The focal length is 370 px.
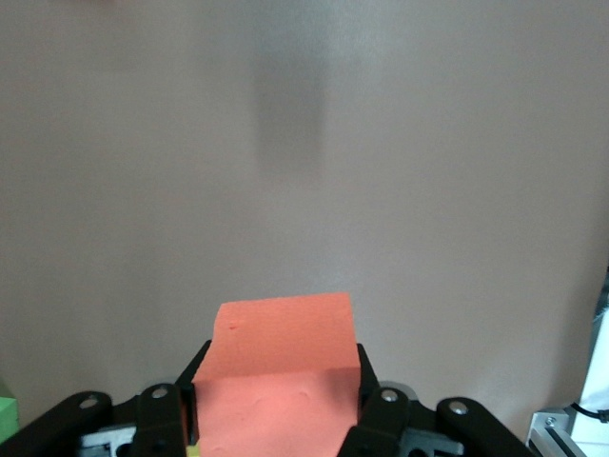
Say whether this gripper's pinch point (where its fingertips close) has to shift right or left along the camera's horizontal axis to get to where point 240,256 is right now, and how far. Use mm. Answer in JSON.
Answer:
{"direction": "left", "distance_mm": 62}

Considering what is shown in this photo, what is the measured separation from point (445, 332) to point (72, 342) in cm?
42.9

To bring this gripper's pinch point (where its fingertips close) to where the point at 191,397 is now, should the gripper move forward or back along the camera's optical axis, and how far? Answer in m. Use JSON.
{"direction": "back", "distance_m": 0.042}

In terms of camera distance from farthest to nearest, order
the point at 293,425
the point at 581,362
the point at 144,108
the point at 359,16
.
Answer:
the point at 581,362, the point at 144,108, the point at 359,16, the point at 293,425

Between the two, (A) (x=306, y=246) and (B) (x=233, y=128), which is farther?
(A) (x=306, y=246)

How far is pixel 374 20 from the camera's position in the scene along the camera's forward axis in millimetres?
339

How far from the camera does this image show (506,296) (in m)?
0.401

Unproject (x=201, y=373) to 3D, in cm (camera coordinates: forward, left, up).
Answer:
(12.8, 3.7, -4.9)

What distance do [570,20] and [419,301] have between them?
0.303 m

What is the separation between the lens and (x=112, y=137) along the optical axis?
368 mm

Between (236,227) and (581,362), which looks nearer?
(236,227)

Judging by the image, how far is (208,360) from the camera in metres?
0.133

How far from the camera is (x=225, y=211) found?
1.260 feet

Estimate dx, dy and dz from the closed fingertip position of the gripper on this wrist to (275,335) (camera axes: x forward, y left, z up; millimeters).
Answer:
(-20, 2, 22)

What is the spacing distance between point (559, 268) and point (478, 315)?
3.89 inches

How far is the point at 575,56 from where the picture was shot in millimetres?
344

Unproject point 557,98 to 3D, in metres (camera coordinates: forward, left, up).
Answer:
(0.353, -0.241, 0.130)

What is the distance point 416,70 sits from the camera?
34.9 cm

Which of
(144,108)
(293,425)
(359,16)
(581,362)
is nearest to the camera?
(293,425)

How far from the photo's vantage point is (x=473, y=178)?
372 mm

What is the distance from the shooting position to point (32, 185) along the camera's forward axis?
38.1cm

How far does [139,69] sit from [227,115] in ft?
0.309

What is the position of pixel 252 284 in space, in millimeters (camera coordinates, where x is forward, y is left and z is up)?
(403, 60, -56)

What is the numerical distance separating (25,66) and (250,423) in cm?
40.9

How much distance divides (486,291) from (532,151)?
0.499 feet

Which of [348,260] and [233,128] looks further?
[348,260]

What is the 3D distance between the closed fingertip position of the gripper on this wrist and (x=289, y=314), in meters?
0.027
